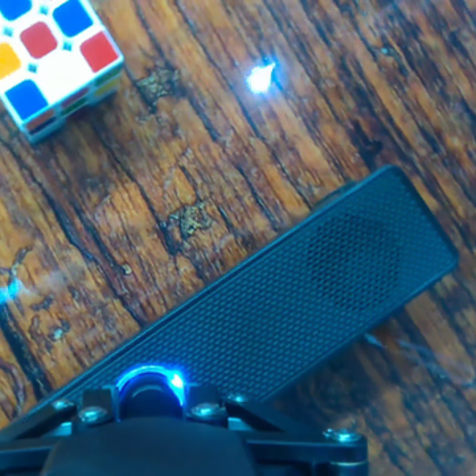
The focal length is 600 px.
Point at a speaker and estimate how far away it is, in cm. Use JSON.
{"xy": [316, 290], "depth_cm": 27.6}
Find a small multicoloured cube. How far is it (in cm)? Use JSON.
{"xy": [40, 44], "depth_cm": 26.6}
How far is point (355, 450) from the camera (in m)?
0.126
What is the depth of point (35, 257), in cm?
32.2
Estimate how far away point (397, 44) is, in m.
0.343
